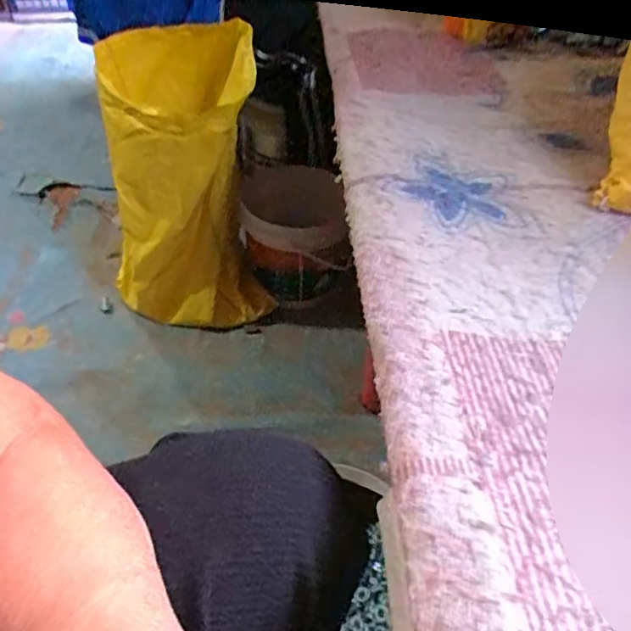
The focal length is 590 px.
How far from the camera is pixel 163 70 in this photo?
0.947 m

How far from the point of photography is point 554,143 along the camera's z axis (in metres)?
0.541

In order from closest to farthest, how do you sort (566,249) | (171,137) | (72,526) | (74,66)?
(72,526), (566,249), (171,137), (74,66)

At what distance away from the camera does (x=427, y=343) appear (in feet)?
1.157

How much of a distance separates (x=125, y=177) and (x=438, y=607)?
81.0 centimetres

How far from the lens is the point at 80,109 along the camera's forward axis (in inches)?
62.98

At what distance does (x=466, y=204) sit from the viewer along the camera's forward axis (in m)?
0.482

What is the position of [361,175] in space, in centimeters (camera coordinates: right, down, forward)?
(4.0, -12.2, 51.5)

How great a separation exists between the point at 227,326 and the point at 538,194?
0.674m

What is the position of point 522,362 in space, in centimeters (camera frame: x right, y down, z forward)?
(12.5, 2.8, 35.7)

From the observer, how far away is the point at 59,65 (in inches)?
67.62

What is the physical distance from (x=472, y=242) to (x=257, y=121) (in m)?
0.803

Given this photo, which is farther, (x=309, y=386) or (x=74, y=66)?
(x=74, y=66)

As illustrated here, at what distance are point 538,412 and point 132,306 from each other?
2.736 ft

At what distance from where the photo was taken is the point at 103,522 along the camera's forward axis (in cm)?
25.5

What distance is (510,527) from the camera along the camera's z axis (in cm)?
26.9

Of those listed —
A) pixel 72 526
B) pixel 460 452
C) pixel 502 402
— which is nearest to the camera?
pixel 72 526

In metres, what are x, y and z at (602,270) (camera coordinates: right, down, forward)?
(0.202, -0.031, 0.415)

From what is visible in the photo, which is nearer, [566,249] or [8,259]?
[566,249]

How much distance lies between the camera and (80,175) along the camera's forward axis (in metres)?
1.347

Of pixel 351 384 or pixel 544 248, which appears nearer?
pixel 544 248

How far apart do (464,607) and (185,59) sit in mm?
921

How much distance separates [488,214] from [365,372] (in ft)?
1.859
